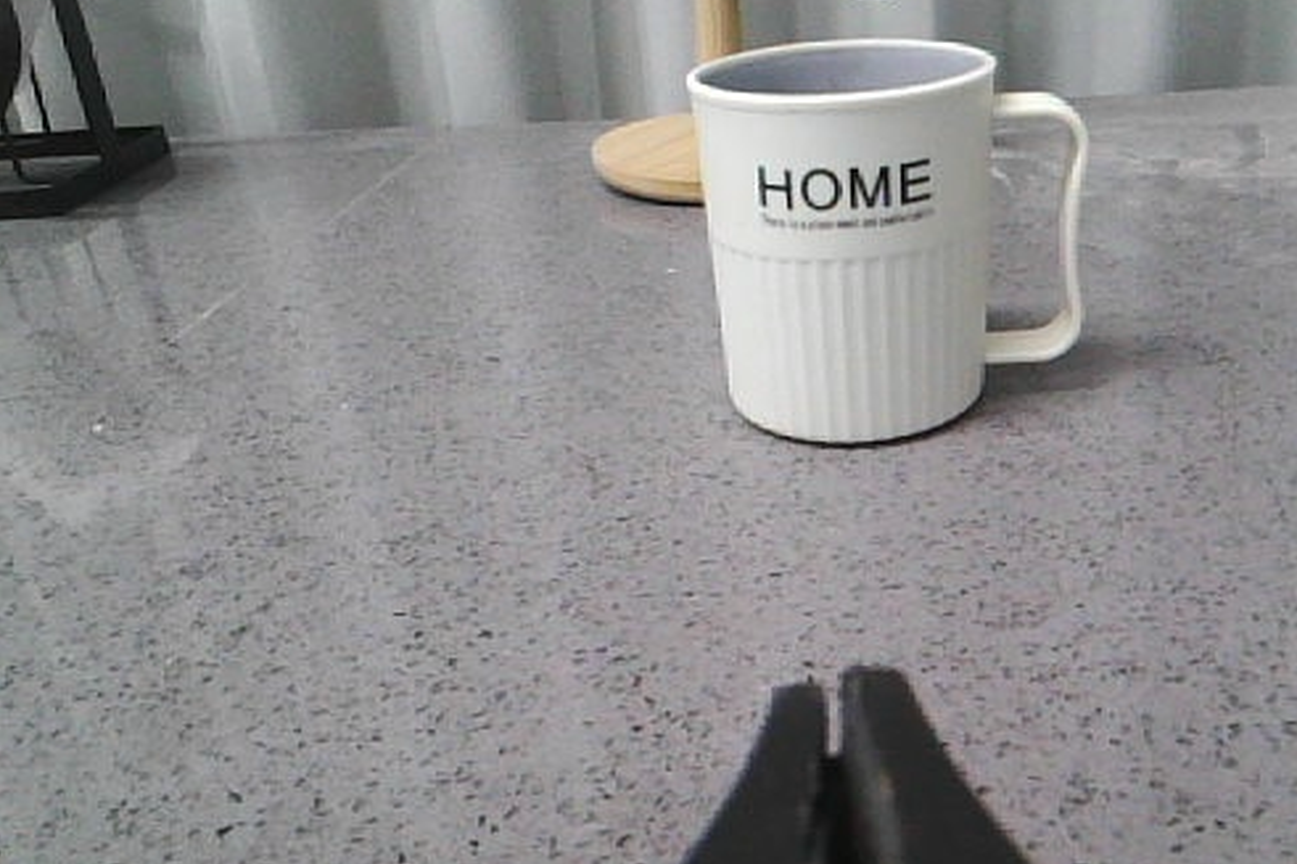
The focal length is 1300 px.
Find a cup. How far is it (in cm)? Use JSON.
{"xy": [846, 149], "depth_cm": 32.0}
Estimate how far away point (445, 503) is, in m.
0.34
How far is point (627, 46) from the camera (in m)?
0.75
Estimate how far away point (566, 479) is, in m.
0.35
